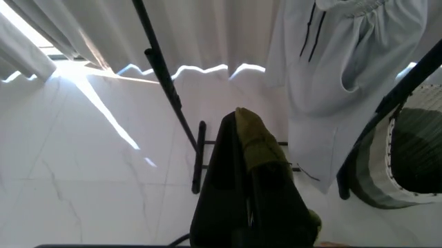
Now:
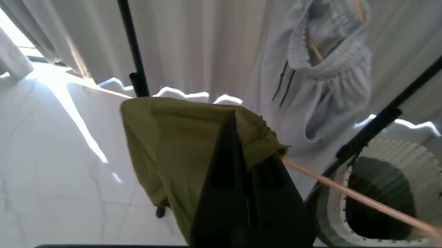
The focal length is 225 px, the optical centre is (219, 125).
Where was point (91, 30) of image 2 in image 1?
[100, 18]
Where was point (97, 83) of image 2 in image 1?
[115, 71]
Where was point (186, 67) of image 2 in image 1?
[200, 40]
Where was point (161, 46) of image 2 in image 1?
[172, 22]
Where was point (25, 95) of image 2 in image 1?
[53, 93]
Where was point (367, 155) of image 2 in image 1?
[411, 106]
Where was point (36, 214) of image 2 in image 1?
[84, 201]
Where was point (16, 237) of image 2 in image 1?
[72, 221]
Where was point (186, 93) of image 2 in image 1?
[203, 68]
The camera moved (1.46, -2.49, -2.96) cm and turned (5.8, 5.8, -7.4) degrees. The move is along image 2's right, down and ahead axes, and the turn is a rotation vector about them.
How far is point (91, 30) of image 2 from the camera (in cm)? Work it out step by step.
In image 1: (100, 18)
Lens distortion: small
Without the rotation = (100, 18) rotated by (-5.8, -5.8, 7.4) degrees = (90, 24)
Shift in y = 24 - 30 = -6 px, too small to triangulate
Depth by eye ≈ 123.3 cm
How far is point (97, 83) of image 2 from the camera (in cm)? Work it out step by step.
In image 1: (115, 71)
Lens distortion: small
Without the rotation = (115, 71) rotated by (-5.8, -5.8, 7.4) degrees = (95, 78)
Shift in y = 78 - 83 = -5 px, too small to triangulate
Depth by eye ≈ 152.6 cm
